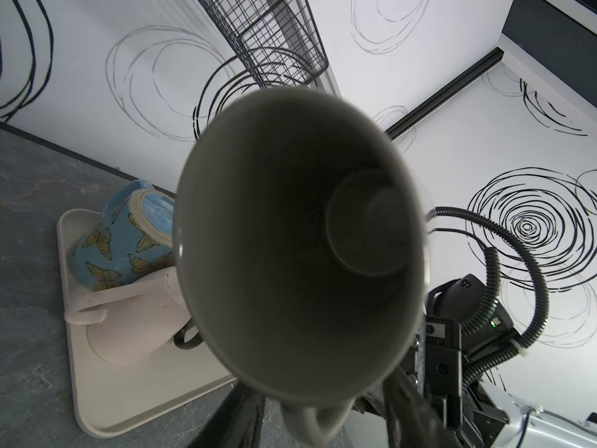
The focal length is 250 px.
Forward distance along the approach axis, fingertips to the tray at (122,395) (millimeters)? The tray: 112 mm.
In which direction and by how much should the end effector translate sideways to align with the blue butterfly mug (millimeters)? Just about 225 mm to the left.
How much do the fingers need to go left or right to get in line with the tray (millimeters)? Something like 222 mm to the left.
Moving forward 280 mm along where it's aimed, does the hand stay short of the blue butterfly mug? Yes or no? No
Vertically, in the gripper's view, how far is the tray from the jaws' center line (millimeters)? Approximately 191 mm down.
